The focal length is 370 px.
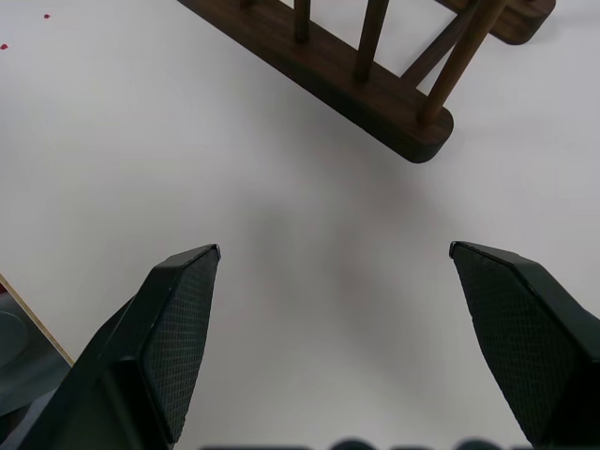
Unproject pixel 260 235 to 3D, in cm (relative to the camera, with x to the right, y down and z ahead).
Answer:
(-1.6, 0.5, 17.2)

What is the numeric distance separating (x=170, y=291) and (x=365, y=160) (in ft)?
0.444

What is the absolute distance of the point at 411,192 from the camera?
179 mm

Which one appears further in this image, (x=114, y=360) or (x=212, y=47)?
(x=212, y=47)

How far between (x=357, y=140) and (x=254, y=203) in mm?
61

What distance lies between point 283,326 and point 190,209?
7.0 cm

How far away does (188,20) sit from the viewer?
0.208 meters

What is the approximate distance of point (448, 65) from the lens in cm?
15.0

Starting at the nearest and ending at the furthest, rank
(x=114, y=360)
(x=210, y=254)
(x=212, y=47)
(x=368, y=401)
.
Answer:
1. (x=114, y=360)
2. (x=210, y=254)
3. (x=368, y=401)
4. (x=212, y=47)

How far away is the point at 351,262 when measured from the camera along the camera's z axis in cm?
16.8

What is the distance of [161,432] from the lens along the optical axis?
64mm

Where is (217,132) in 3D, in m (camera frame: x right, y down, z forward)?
(-0.040, -0.047, 0.188)

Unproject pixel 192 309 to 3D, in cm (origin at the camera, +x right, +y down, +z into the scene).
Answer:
(-2.2, 1.8, 8.0)

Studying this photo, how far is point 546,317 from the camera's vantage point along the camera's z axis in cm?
6.5

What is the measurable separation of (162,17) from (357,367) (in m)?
0.211

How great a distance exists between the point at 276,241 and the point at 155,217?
5.8 cm

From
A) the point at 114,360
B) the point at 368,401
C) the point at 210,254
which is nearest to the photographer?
the point at 114,360

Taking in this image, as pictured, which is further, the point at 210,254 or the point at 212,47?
the point at 212,47

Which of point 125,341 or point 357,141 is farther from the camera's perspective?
point 357,141

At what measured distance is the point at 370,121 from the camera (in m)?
0.188

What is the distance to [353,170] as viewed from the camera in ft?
0.599

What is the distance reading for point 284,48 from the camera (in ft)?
0.650

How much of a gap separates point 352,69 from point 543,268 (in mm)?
148
